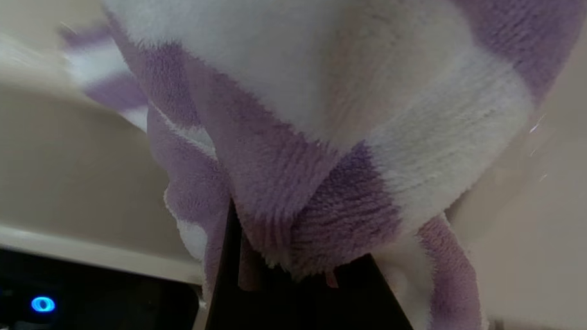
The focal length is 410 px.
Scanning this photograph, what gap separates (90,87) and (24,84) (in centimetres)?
5.5

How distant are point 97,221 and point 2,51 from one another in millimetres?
159

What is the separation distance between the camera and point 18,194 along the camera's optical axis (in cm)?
23.5

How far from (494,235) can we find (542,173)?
0.050 metres

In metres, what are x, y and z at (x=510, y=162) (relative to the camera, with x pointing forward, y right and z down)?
(0.269, 0.132, -0.002)

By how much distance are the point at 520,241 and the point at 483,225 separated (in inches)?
1.22

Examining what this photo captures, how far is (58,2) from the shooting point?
0.270m

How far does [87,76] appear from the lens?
283mm

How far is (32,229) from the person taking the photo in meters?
0.222

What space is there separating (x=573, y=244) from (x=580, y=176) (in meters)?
0.053

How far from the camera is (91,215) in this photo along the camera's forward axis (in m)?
0.233

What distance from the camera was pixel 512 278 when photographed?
1.015 feet

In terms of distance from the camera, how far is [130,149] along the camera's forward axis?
0.272 m

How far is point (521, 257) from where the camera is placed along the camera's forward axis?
0.302m

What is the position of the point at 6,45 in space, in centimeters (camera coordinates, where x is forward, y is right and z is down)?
(27.8, -20.6, -8.6)

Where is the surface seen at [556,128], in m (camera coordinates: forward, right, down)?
(0.260, 0.154, -0.021)

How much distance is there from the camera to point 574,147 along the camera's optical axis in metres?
0.266
